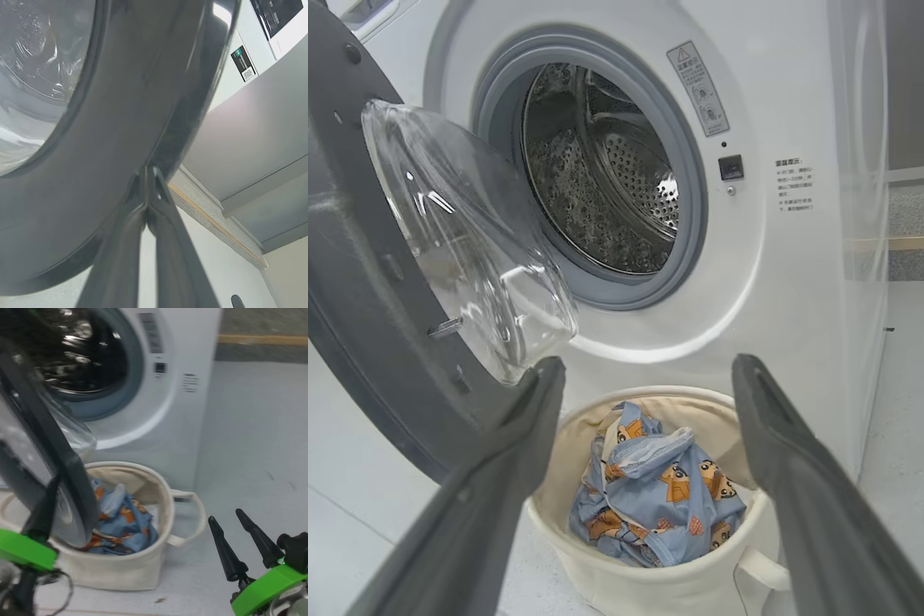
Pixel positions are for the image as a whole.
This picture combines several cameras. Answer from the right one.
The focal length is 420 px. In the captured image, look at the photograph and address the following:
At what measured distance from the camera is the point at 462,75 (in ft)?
1.675

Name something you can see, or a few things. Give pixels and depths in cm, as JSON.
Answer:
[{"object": "basket", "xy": [660, 590], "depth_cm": 34.5}]

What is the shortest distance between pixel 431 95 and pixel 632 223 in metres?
0.410

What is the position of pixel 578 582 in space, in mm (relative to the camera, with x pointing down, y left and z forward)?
(323, 45, 494)

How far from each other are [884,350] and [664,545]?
0.609 m

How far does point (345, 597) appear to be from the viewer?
697 millimetres

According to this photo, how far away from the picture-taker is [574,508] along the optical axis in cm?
53.1

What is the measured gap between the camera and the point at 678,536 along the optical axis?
1.268 feet

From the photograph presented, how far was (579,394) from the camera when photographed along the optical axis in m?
0.736

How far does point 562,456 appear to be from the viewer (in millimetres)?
563

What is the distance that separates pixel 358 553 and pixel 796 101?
0.977 metres

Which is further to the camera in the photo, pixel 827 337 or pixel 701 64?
pixel 827 337

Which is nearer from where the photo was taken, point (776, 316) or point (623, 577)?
point (623, 577)

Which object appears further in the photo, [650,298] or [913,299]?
[913,299]

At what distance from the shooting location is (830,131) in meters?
0.317

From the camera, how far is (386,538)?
0.790 metres

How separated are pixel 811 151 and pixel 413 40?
1.555ft

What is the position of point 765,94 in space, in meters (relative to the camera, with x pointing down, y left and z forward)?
(-0.171, -0.119, 0.326)
